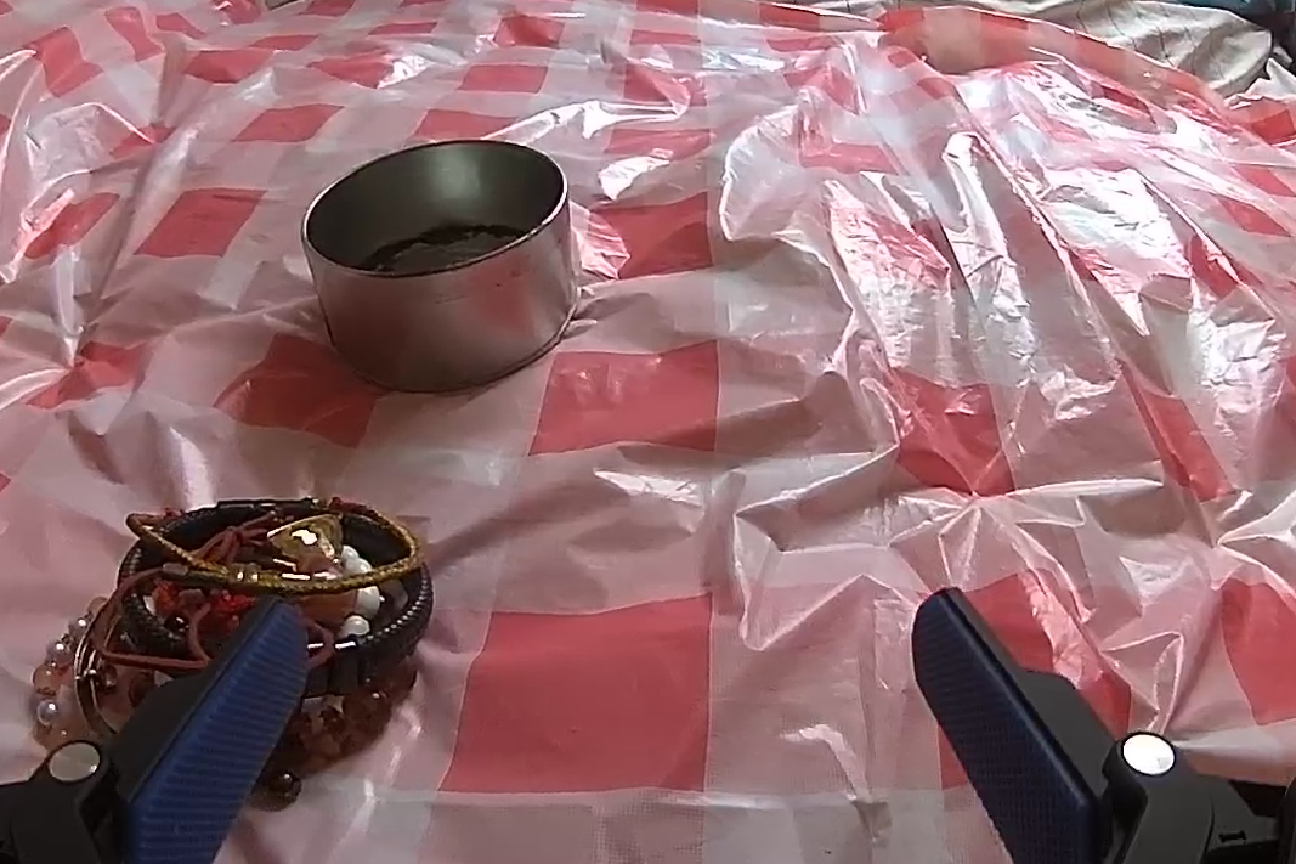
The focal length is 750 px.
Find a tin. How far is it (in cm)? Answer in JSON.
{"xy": [443, 281], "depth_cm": 22.7}
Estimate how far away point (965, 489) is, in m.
0.22
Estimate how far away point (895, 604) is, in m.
0.17
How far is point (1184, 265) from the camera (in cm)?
30.1
